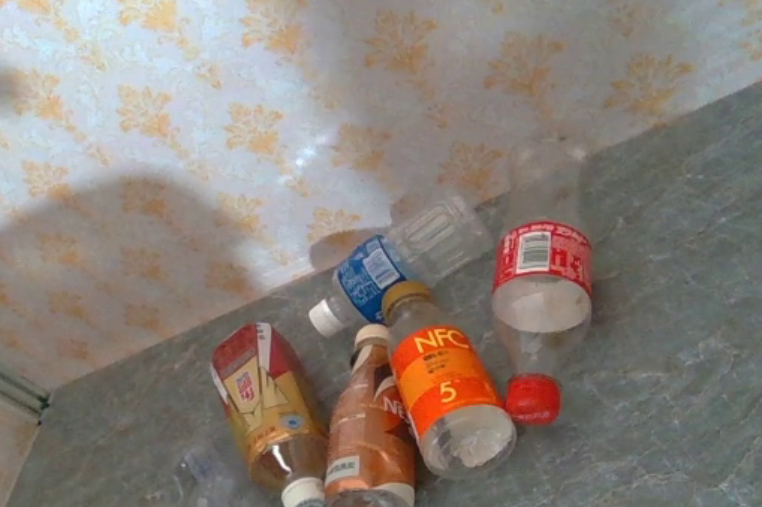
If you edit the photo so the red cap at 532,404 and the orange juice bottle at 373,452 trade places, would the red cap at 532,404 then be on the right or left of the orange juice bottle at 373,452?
left
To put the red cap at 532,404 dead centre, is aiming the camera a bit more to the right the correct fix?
yes
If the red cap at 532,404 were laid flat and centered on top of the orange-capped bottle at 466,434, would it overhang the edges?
no
